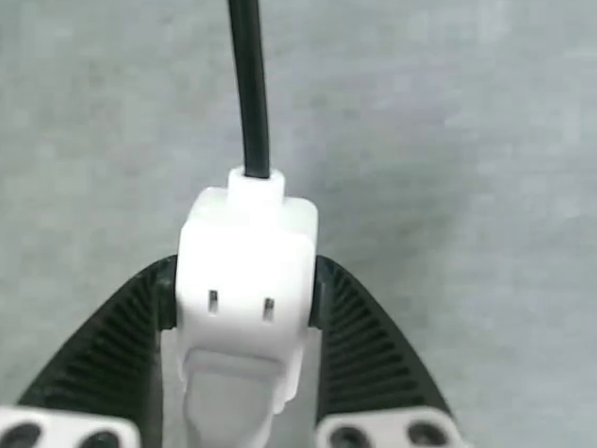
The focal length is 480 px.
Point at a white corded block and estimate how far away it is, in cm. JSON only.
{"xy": [248, 246], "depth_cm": 11.3}
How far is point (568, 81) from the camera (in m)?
0.228
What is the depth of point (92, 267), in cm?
19.9
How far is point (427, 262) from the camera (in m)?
0.242
